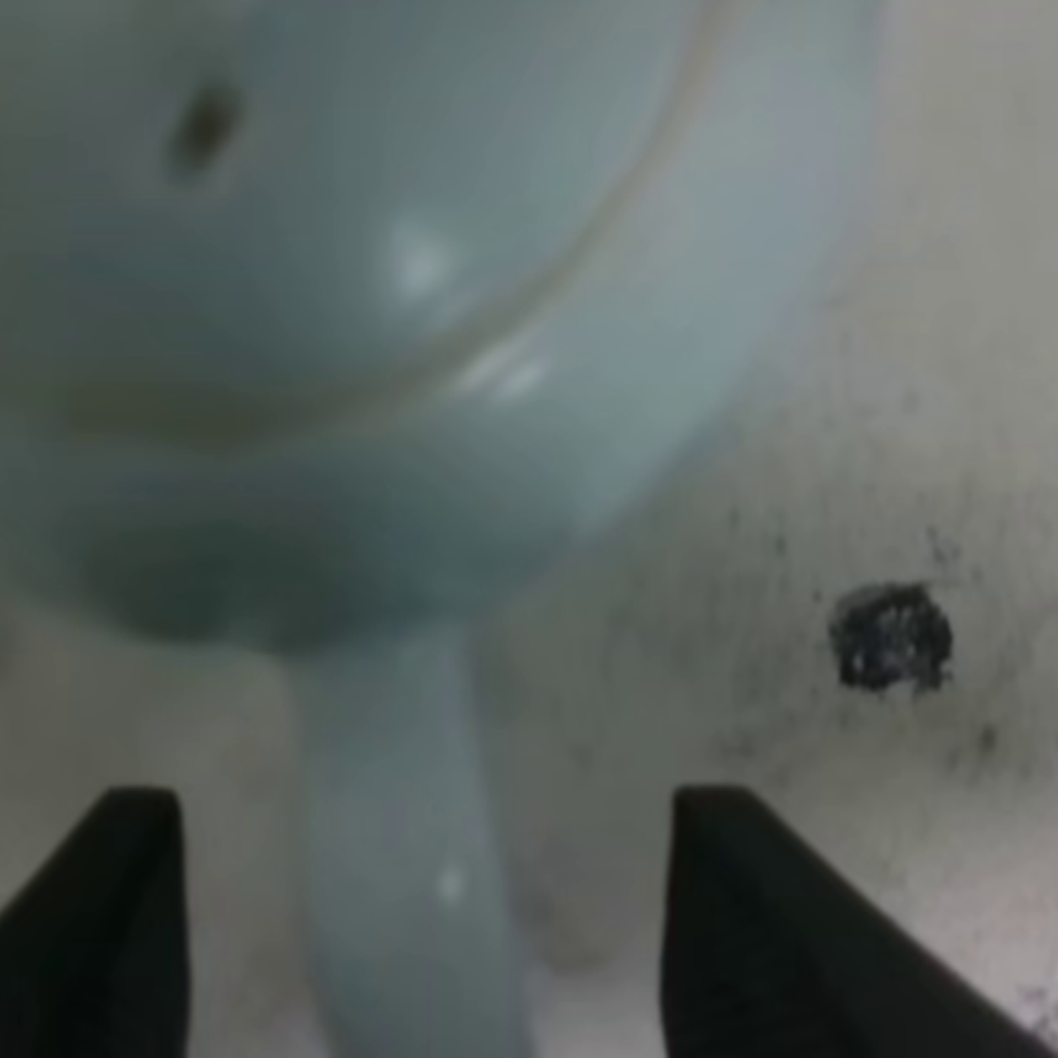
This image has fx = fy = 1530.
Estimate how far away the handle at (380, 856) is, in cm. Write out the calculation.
Physical size ≈ 1.8 cm
Edges: (306, 866), (497, 842)
Size in the image = sqrt((497 - 306)^2 + (866 - 842)^2) = 193 px
Distance = focal length * physical size / size in the image = 1530 * 1.8 / 193 = 14.3 cm
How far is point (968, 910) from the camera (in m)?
0.141
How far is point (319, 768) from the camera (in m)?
0.146
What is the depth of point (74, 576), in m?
0.147
